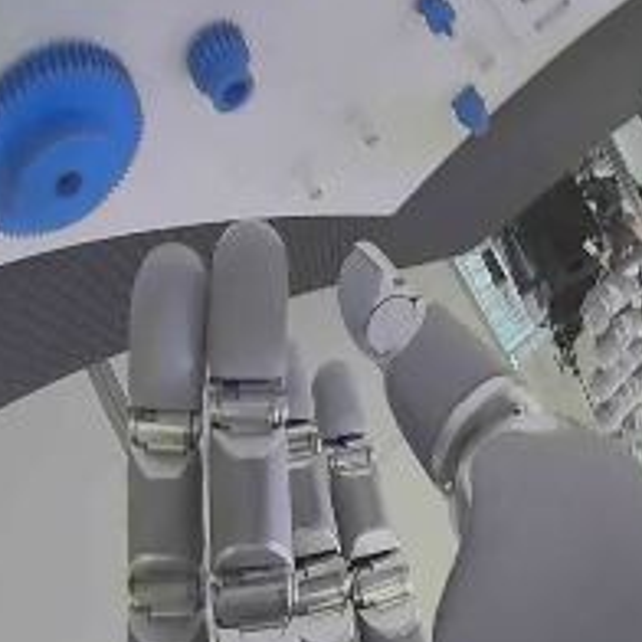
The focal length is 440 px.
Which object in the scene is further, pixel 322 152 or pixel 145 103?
pixel 322 152

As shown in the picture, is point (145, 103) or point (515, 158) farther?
point (515, 158)

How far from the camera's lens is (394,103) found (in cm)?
27.5

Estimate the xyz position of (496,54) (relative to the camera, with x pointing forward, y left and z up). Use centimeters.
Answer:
(27.5, -10.5, 15.1)

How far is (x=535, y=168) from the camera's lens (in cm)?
55.9

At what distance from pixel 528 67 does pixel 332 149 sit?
166 millimetres

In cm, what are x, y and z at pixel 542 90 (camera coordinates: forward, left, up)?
(36.0, -18.3, 17.9)

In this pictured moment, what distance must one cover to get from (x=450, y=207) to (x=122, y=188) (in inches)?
16.15

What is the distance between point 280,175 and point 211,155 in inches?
2.34

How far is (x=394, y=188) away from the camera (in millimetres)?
387

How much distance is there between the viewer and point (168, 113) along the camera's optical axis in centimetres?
18.4

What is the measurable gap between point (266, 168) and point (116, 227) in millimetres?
86

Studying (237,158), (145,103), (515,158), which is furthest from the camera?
(515,158)

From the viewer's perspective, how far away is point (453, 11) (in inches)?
7.94

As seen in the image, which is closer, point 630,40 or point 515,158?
point 630,40

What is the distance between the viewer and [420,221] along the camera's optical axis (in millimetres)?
512

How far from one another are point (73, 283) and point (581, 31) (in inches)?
14.05

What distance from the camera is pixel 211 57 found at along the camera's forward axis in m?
0.162

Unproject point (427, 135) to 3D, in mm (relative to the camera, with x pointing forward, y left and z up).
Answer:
(334, -75, 116)

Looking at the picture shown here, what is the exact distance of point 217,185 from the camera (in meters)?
0.246

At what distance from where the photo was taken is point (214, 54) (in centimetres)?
16.2

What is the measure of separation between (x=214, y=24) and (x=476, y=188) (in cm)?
41.5

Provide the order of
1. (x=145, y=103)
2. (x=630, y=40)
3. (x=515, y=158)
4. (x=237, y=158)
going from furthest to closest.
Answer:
(x=515, y=158) → (x=630, y=40) → (x=237, y=158) → (x=145, y=103)
